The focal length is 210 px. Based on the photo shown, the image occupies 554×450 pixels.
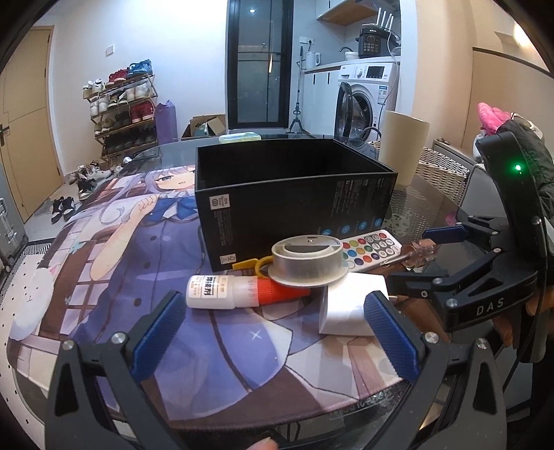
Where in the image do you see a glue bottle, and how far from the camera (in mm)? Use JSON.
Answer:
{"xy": [239, 293], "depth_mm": 133}

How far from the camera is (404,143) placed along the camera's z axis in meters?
0.273

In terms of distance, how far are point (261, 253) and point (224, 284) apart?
0.151 feet

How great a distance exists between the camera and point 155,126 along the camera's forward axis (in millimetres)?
1516

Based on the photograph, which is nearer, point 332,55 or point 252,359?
point 252,359

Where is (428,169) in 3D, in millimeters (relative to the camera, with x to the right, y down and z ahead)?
(506, -202, 551)

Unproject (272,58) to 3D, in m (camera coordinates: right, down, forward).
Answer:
(-0.034, -2.097, 1.975)

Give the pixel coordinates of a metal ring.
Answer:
(306,258)

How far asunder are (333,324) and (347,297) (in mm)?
19

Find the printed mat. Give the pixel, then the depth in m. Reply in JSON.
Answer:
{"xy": [104, 263], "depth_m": 0.165}

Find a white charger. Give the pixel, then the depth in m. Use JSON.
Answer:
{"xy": [350, 308], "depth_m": 0.114}

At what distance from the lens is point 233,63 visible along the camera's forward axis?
192.2 cm

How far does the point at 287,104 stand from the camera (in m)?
2.365

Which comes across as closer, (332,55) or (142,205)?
(142,205)

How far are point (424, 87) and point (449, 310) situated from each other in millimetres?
1106

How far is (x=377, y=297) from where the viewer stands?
0.314ft

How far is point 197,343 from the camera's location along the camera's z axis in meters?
0.119

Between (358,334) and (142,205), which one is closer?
(358,334)

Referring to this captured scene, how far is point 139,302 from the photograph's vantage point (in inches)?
5.41

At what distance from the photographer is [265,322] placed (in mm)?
136

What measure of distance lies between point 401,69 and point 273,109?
6.509ft
